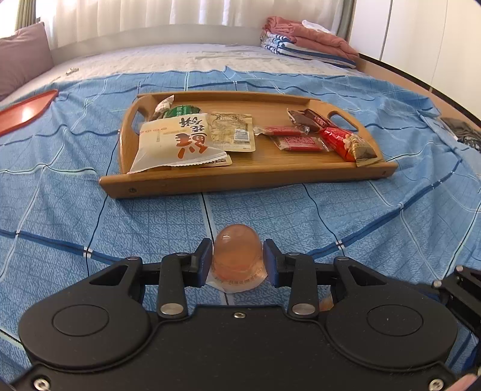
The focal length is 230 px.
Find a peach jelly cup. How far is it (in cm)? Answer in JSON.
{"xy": [236, 256], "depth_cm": 13.8}
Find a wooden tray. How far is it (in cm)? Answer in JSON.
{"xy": [249, 177], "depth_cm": 21.8}
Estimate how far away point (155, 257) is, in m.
0.157
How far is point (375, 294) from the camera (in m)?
0.060
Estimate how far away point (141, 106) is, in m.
0.296
